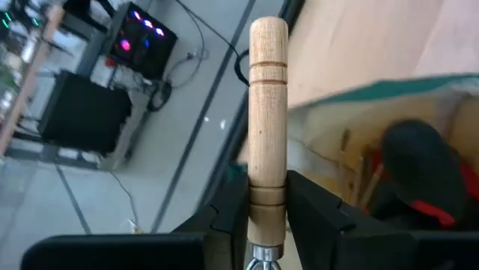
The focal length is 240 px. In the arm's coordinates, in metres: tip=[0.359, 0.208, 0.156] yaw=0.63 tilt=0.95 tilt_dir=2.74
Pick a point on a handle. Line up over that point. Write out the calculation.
Handle: pixel (268, 120)
Going straight down, the gripper lands at: (352, 214)
Gap right in the picture ≈ 0.014 m, after correcting for the viewing angle (in raw pixels, the point is left of the landing spot)
Gap up in the picture ≈ 0.017 m
Picture right, in the arm's axes = (cos(yaw), sin(yaw)) = (cos(0.63), sin(0.63)) = (0.808, 0.589)
Picture up, in the arm's axes = (-sin(yaw), cos(yaw)) = (-0.589, 0.808)
Move = gap right × picture right + gap up × picture up = 0.014 × (0.808, 0.589) + 0.017 × (-0.589, 0.808) = (0.001, 0.022) m
Target = tip + move = (0.359, 0.208) + (0.001, 0.022) = (0.360, 0.230) m
Distance to move = √(0.001² + 0.022²) = 0.022 m
Lined up already (within 0.02 m)? 0.022 ≥ 0.02, so no
